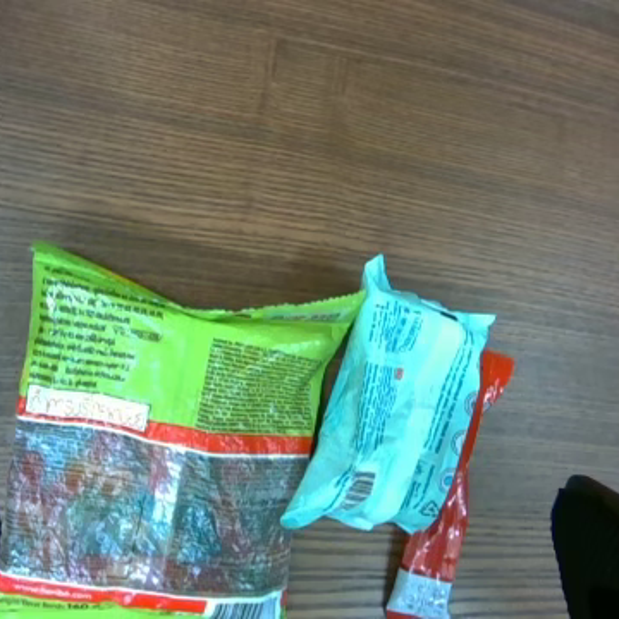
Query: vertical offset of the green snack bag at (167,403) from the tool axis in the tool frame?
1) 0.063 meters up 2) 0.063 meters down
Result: 2) 0.063 meters down
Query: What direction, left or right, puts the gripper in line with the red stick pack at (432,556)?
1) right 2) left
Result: 1) right
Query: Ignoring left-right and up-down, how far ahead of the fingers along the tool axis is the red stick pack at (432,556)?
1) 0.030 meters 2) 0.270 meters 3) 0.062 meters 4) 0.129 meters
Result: 4) 0.129 meters
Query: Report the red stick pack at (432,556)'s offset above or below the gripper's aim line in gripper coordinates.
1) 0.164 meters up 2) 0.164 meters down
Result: 2) 0.164 meters down
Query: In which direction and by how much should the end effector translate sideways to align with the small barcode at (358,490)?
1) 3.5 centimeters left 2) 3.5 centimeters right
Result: 2) 3.5 centimeters right
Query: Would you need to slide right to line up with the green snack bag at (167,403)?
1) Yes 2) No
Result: 2) No
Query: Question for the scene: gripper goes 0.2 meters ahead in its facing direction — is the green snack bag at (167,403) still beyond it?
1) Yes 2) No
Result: 2) No
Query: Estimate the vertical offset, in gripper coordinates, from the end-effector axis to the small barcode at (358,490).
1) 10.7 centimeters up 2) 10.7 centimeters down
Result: 2) 10.7 centimeters down
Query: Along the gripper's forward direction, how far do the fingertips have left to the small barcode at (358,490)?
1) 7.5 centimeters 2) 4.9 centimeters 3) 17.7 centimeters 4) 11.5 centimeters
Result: 4) 11.5 centimeters
